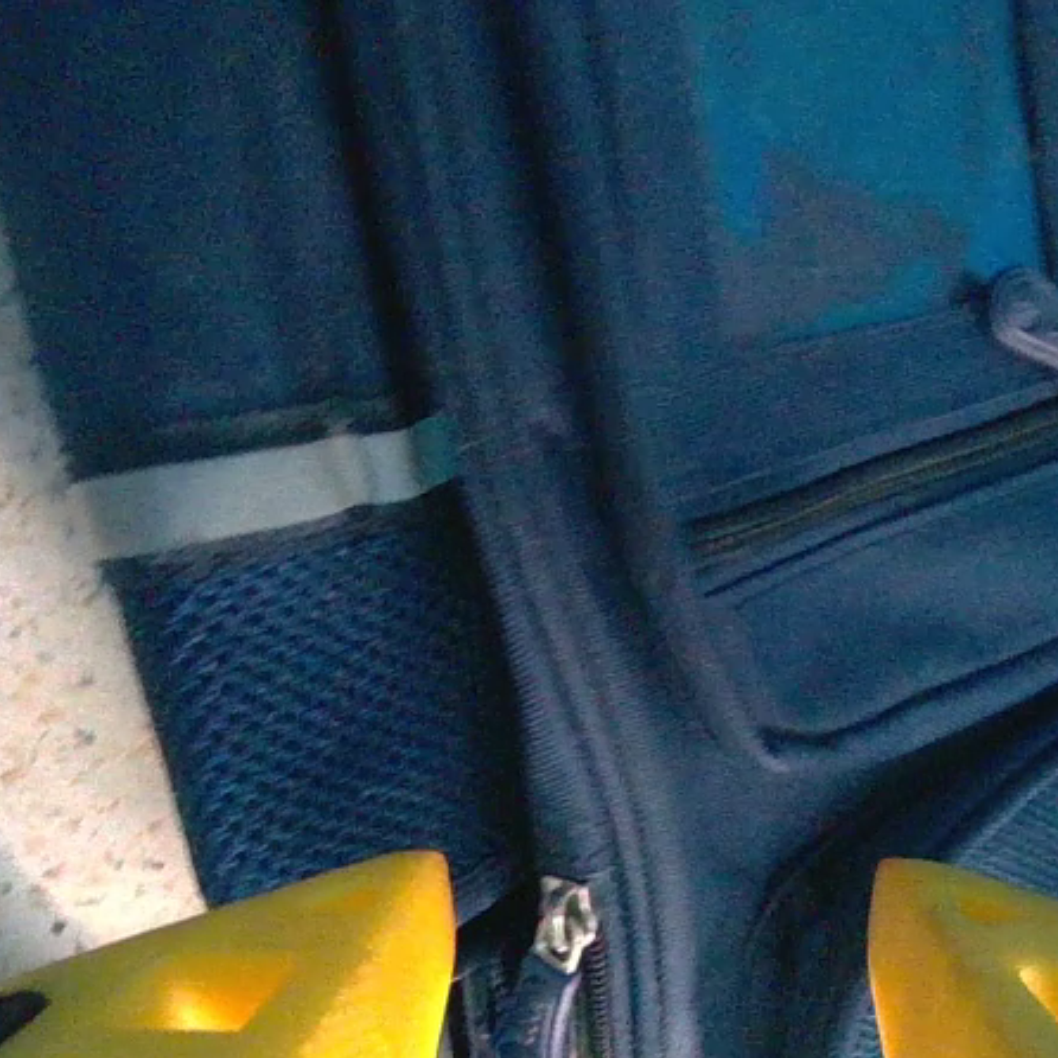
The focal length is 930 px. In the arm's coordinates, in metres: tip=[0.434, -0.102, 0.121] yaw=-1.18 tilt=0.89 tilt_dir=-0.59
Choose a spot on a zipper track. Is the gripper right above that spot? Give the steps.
Zipper track: at (919, 473)
Where the gripper would land: (357, 788)
Gap right in the picture ≈ 0.076 m
Gap up in the picture ≈ 0.048 m
Picture right, in the arm's axes = (cos(yaw), sin(yaw)) = (cos(-1.18), sin(-1.18)) = (0.381, -0.925)
Picture up, in the arm's axes = (-sin(yaw), cos(yaw)) = (0.925, 0.381)
Move = gap right · picture right + gap up · picture up = 0.076 · (0.381, -0.925) + 0.048 · (0.925, 0.381) = (0.073, -0.052) m
Target = tip + move = (0.434, -0.102) + (0.073, -0.052) = (0.507, -0.154) m
Distance to move = √(0.073² + (-0.052)²) = 0.090 m
Lined up (within 0.02 m)? 0.090 ≥ 0.02, so no
